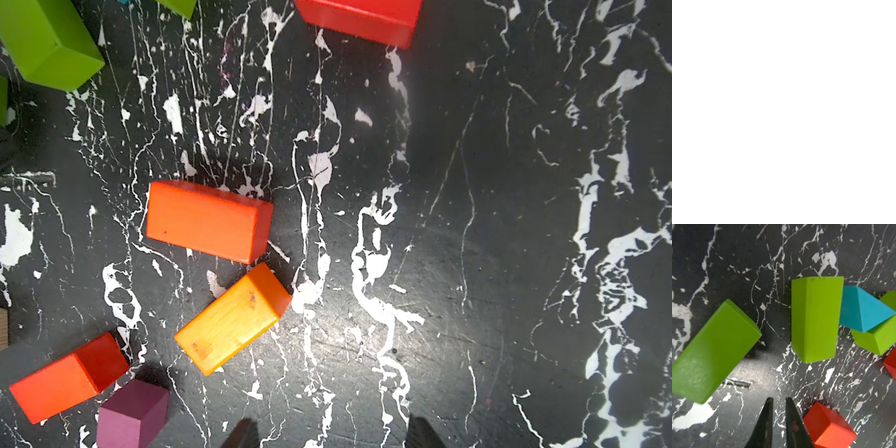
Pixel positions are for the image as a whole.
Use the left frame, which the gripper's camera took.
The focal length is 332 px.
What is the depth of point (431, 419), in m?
0.21
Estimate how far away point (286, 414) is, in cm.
22.7
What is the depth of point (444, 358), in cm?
20.5
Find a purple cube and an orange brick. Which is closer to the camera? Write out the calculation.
Purple cube: at (132, 421), depth ≈ 20.7 cm
Orange brick: at (233, 317), depth ≈ 18.4 cm
Depths: 18.4 < 20.7
Closer: orange brick
